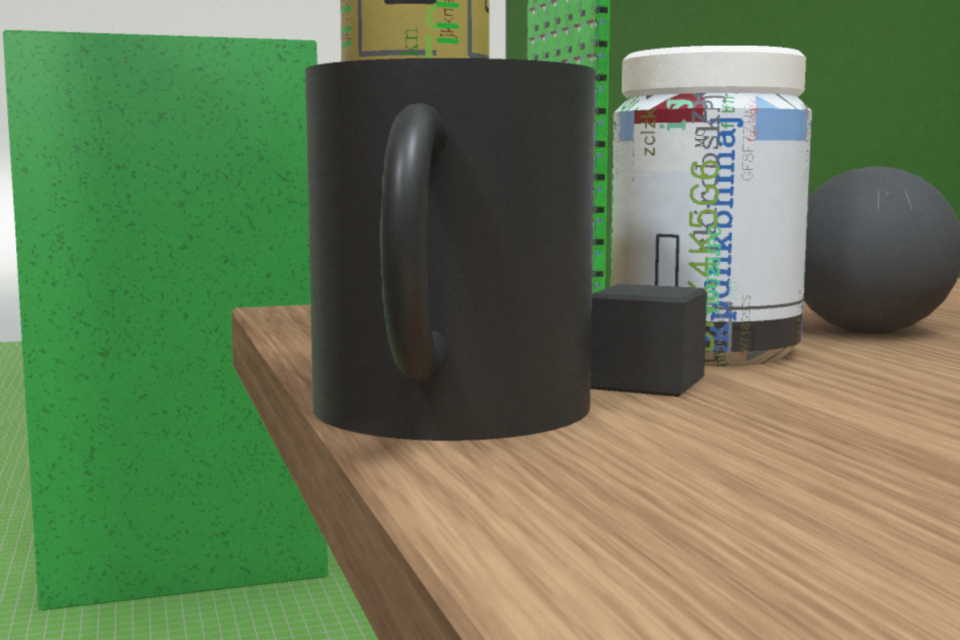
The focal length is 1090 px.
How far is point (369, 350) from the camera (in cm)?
27.4
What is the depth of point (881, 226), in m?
0.40
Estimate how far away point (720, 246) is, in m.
0.36
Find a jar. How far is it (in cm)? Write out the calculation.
Location: (716, 189)
Edges: (708, 365), (713, 46)
Size in pixels = √((713 - 708)² + (365 - 46)²) = 319 px
Actual size ≈ 10.5 cm
Distance from the camera = focal length × actual size / size in pixels = 1090 × 10.5 / 319 = 35.9 cm
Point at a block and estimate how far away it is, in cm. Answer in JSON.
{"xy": [648, 339], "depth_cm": 32.2}
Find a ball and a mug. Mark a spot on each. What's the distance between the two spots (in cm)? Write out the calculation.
Ball: pixel (879, 250), depth ≈ 40.4 cm
Mug: pixel (477, 245), depth ≈ 26.5 cm
Difference across the image ≈ 15.0 cm
Depth difference = 40.4 - 26.5 = 13.9 cm
Total distance = √(difference across the image² + depth difference²) = √(15.0² + 13.9²) = 20.5 cm
